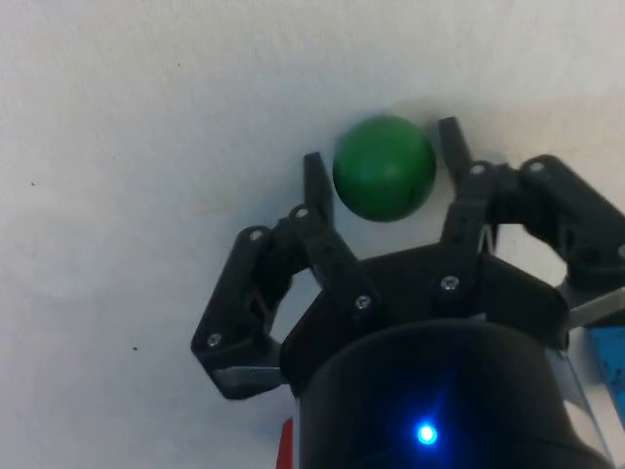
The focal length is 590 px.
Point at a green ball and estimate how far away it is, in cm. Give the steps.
Pixel: (383, 169)
Opposite edges: (384, 115), (384, 222)
Apparent size = 222 − 115 = 107 px
Physical size ≈ 4.4 cm
Depth = focal length × physical size ÷ apparent size = 590 × 4.4 ÷ 107 = 24.3 cm
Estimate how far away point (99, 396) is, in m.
0.381
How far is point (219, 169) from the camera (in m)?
0.280
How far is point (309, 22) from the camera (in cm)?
23.9
